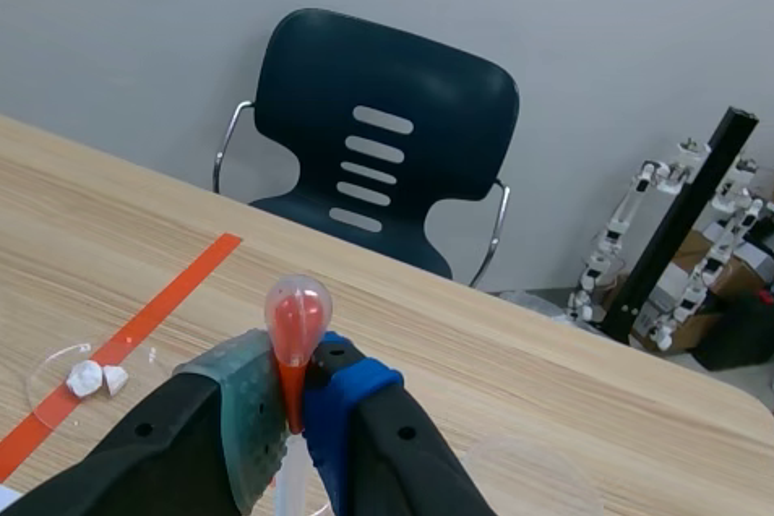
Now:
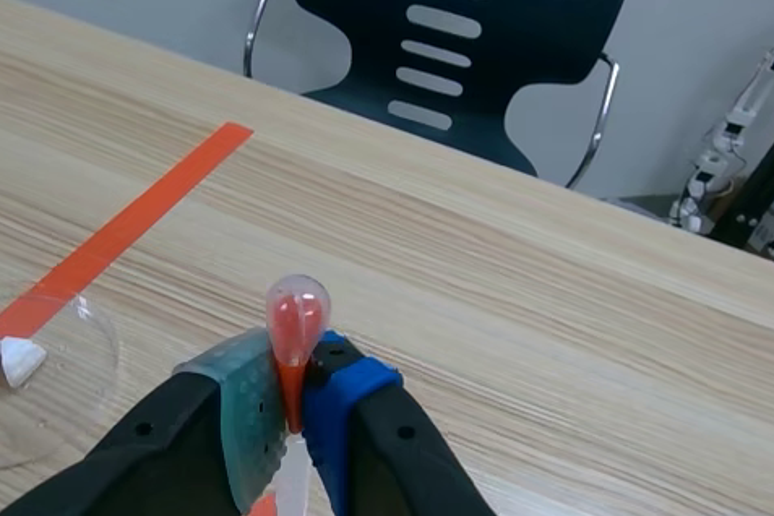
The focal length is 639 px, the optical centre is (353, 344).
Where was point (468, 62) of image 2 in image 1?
[394, 180]
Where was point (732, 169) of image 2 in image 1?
[615, 267]
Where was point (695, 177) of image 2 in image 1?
[586, 273]
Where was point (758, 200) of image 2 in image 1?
[638, 293]
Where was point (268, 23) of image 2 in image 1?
[234, 146]
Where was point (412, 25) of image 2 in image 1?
[350, 150]
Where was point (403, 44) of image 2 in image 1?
[342, 164]
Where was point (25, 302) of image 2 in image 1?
[108, 347]
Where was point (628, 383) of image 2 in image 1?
[488, 403]
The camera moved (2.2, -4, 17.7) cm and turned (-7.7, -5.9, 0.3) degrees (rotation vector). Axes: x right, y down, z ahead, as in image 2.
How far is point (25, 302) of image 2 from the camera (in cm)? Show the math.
Same point in image 1: (108, 347)
Lens distortion: small
Corrected for the turn = (108, 347) rotated by (7.7, 5.9, -0.3) degrees = (179, 263)
Shift in x = 179 − 25 = 154 px
Pixels from centre = 179 − 353 = -174 px
Depth = (focal length × move right − pixels from centre × move ahead) ÷ shift = (639 × 2.2 − (-174) × 17.7) ÷ 154 = (1405.8 − (-3079.8)) ÷ 154 = 4485.6 ÷ 154 = 29.1 cm
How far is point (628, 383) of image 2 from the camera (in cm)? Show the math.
Same point in image 1: (488, 403)
Lens distortion: small
Corrected for the turn = (488, 403) rotated by (7.7, 5.9, -0.3) degrees = (558, 316)
Shift in x = 558 − 628 = -70 px
Pixels from centre = 558 − 353 = 205 px
Depth = (focal length × move right − pixels from centre × move ahead) ÷ shift = (639 × 2.2 − 205 × 17.7) ÷ (-70) = (1405.8 − 3628.5) ÷ (-70) = -2222.7 ÷ (-70) = 31.8 cm
